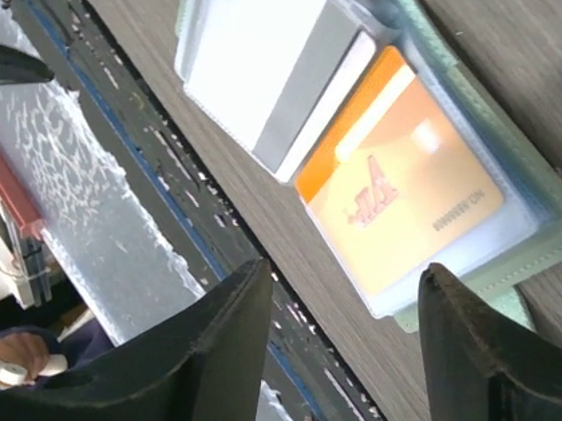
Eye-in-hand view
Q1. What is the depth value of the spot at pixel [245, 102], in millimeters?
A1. 210 mm

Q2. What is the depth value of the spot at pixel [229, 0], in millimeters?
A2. 186 mm

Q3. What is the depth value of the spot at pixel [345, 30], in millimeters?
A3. 154 mm

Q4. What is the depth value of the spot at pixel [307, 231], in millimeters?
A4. 260 mm

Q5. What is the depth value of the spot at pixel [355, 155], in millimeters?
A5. 184 mm

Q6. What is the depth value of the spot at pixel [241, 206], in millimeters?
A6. 300 mm

